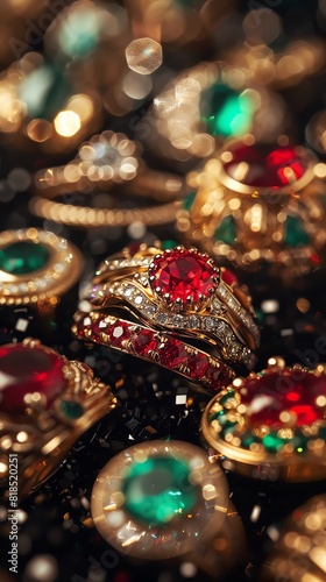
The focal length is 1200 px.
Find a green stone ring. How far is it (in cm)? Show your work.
Pixel: (160, 499)
Opposite edges: (92, 511), (227, 488)
Span in pixels = sqrt((227 - 92)^2 + (511 - 488)^2) = 137 px
Real span: about 1.6 cm
Distance = focal length * real span / span in pixels = 1200 * 1.6 / 137 = 14.0 cm
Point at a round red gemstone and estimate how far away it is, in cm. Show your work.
Pixel: (266, 165)
Opposite edges: (224, 164), (309, 165)
Span in pixels = sqrt((309 - 224)^2 + (165 - 164)^2) = 85 px
Real span: about 1.2 cm
Distance = focal length * real span / span in pixels = 1200 * 1.2 / 85 = 16.9 cm
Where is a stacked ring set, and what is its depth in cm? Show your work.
Pixel: (172, 312)
Opposite edges: (93, 284), (256, 345)
Span in pixels = sqrt((256 - 93)^2 + (345 - 284)^2) = 174 px
Real span: about 2.3 cm
Distance = focal length * real span / span in pixels = 1200 * 2.3 / 174 = 15.9 cm
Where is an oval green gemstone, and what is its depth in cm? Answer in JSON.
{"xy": [158, 490], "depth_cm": 14.1}
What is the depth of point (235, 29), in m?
0.216
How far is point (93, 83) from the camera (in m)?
0.208
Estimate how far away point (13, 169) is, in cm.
19.8
